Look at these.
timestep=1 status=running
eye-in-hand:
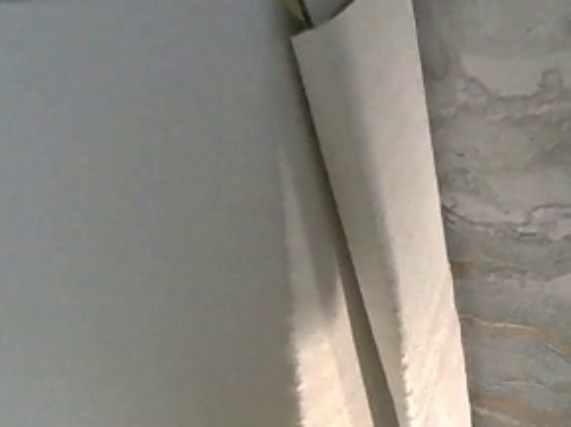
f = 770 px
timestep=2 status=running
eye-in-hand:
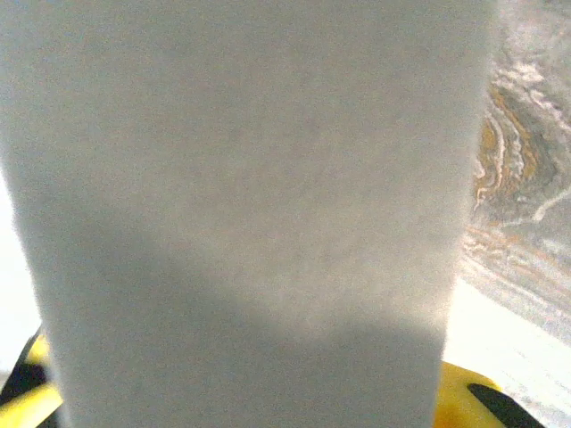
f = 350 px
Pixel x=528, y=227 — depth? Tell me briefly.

Somewhere near 3.9 inches.

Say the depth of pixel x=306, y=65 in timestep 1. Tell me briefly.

Close to 3.1 inches.

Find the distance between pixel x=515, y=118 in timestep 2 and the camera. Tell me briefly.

Close to 3.3 inches.

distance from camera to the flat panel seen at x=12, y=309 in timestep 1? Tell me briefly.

Looks like 4.0 inches.

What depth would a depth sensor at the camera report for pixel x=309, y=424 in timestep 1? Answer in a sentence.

It's 3.4 inches away.

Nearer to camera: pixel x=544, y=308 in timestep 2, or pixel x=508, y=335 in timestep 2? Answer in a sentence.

The nearer one is pixel x=544, y=308 in timestep 2.

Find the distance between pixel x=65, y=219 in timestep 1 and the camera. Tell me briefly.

About 3.7 inches.

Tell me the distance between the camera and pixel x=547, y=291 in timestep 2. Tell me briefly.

Estimated at 4.2 inches.

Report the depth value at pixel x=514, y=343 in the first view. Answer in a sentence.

Pixel x=514, y=343 in the first view sits about 4.7 inches away.

